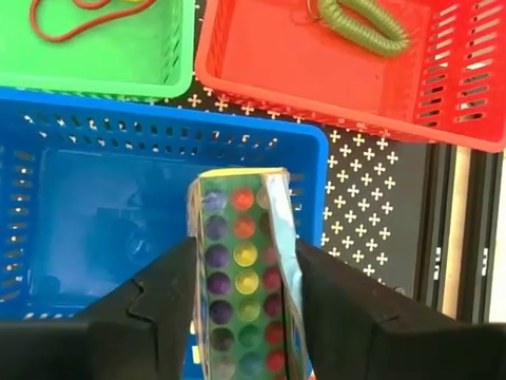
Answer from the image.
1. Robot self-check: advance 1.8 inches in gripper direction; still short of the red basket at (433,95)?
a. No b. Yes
b
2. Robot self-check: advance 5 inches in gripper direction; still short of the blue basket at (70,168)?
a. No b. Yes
a
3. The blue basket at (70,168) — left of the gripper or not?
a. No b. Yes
b
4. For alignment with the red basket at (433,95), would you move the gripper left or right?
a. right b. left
a
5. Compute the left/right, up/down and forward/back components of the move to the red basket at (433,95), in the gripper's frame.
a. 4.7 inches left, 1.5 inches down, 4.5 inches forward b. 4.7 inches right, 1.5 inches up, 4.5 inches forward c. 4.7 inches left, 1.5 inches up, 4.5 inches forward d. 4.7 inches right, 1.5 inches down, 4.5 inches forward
b
